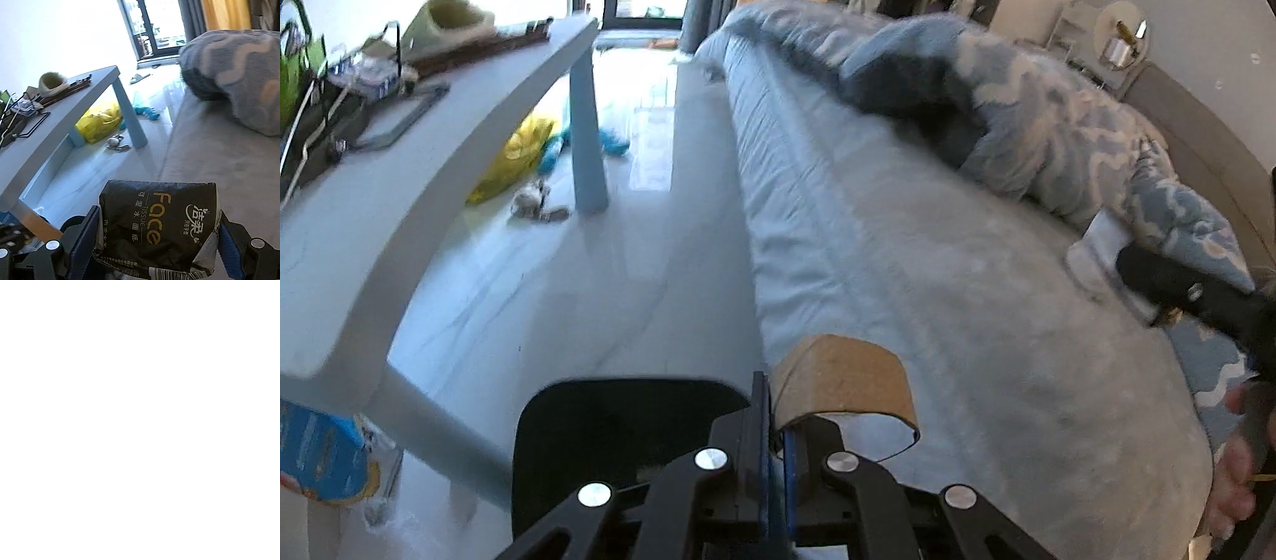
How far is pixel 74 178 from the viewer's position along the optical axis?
101.3 cm

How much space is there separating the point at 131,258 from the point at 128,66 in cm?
222.0

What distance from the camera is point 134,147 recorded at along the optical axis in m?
1.066

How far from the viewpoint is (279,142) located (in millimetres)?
245

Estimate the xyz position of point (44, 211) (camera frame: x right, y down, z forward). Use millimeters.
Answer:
(-525, 372, 885)

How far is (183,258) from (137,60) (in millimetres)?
2447

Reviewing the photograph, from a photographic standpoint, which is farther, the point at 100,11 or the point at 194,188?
the point at 100,11

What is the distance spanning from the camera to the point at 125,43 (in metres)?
2.022

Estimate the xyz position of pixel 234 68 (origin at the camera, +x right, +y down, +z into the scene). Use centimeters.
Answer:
(12.2, -9.9, 21.8)

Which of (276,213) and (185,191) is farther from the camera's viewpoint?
(276,213)

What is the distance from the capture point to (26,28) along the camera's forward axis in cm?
85.2

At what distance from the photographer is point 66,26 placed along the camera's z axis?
1.170 m

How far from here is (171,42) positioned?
6.925 ft

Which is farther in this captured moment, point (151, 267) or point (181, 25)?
point (181, 25)

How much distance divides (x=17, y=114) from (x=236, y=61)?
2.364 ft

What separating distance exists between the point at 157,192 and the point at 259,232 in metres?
0.139

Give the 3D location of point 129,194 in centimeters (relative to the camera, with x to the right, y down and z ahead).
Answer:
(-0.6, 3.2, 11.0)

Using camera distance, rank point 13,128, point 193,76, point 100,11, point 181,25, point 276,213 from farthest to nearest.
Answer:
point 181,25
point 100,11
point 13,128
point 193,76
point 276,213

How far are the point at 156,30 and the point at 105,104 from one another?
4.573 ft

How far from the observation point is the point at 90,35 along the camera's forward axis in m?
1.448

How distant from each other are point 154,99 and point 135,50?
1.120 m

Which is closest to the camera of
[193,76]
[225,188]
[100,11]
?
[225,188]

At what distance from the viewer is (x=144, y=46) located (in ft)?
7.403
